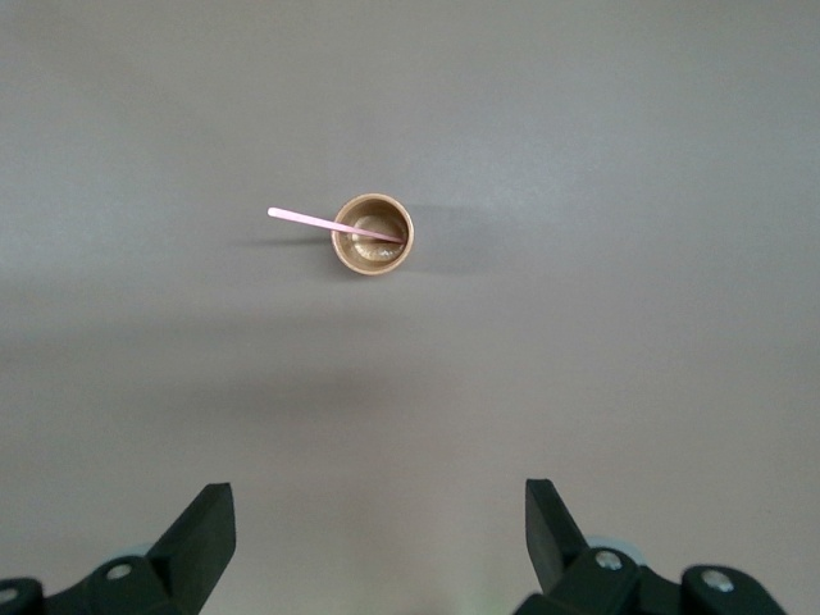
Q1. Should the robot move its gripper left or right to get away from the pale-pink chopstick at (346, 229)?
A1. right

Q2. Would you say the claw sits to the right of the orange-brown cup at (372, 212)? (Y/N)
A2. Y

